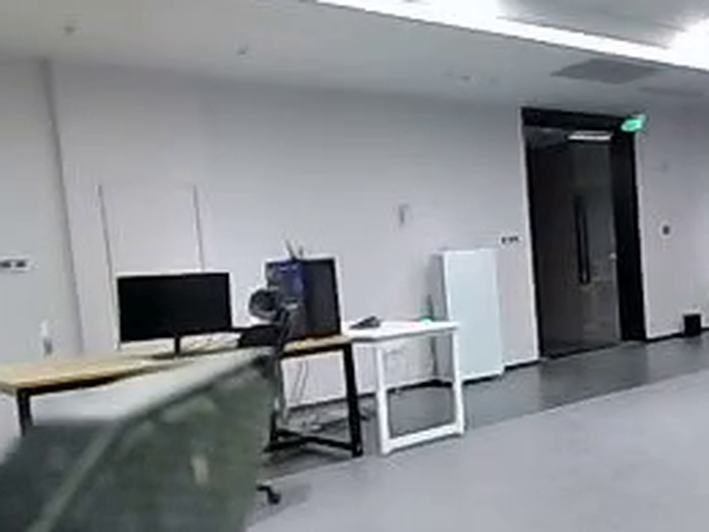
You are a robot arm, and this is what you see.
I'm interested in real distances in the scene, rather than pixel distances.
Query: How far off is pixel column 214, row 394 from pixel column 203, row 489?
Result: The 3D distance between pixel column 203, row 489 and pixel column 214, row 394 comes to 0.9 centimeters.
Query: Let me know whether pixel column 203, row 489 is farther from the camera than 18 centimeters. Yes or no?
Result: No.
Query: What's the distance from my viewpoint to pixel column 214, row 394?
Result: The range from the camera to pixel column 214, row 394 is 8.5 centimeters.
